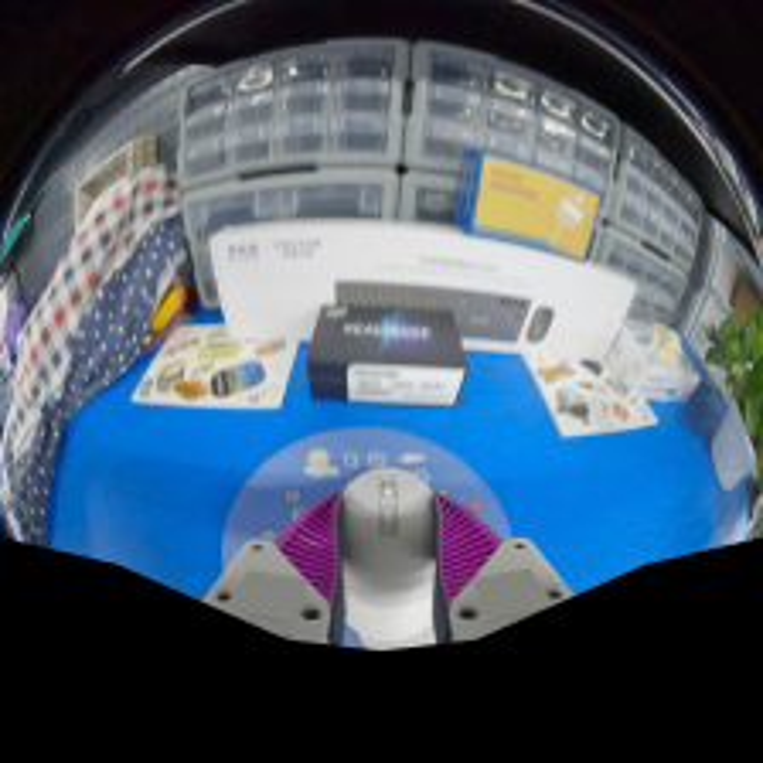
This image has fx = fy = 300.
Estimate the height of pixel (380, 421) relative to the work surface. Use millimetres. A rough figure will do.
0 mm
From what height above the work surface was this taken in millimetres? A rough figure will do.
217 mm
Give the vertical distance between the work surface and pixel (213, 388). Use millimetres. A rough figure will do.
0 mm
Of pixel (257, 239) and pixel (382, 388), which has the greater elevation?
pixel (257, 239)
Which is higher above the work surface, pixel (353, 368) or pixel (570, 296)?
pixel (570, 296)
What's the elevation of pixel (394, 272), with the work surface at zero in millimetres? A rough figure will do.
92 mm
